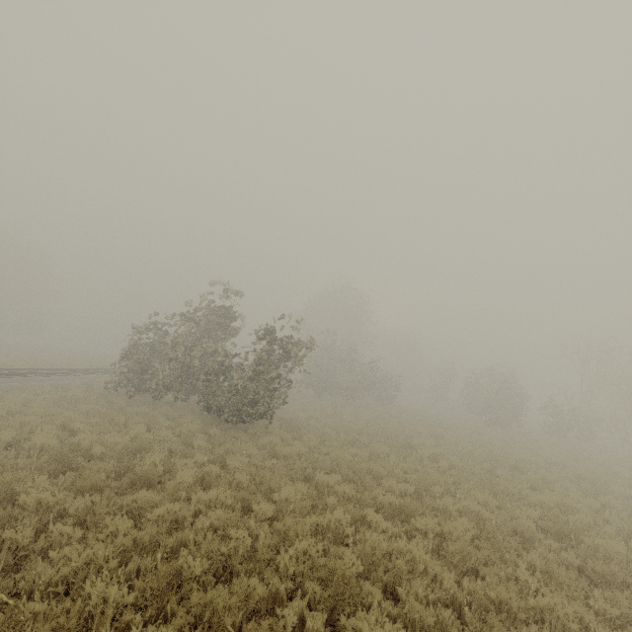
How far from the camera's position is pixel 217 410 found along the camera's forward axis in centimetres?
1515

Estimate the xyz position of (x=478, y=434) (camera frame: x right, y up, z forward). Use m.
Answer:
(12.25, -8.90, 23.83)

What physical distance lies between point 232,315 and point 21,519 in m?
12.9

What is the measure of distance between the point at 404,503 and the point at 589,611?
3.58m

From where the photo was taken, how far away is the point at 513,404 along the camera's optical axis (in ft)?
108

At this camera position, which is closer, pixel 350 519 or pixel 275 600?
pixel 275 600

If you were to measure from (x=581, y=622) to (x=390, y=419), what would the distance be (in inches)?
707

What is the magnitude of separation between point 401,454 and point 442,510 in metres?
5.57

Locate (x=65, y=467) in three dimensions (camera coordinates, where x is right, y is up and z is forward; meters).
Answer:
(-6.33, -3.83, 7.98)

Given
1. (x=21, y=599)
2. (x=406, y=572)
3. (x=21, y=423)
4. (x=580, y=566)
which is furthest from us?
(x=21, y=423)

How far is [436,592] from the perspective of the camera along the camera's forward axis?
5.18m

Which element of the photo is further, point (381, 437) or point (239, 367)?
point (381, 437)

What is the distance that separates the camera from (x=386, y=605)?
4730mm

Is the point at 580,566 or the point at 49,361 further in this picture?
the point at 49,361

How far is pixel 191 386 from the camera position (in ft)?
57.7

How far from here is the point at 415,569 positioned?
546 centimetres

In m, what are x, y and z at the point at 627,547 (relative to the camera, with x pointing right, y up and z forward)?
(7.80, -5.80, 7.91)

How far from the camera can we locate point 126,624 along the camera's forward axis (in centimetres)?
380

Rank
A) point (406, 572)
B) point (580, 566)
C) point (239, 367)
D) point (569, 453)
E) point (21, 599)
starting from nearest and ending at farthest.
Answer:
point (21, 599) → point (406, 572) → point (580, 566) → point (239, 367) → point (569, 453)

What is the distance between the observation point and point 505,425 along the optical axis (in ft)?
103

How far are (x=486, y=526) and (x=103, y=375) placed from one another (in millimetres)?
24244
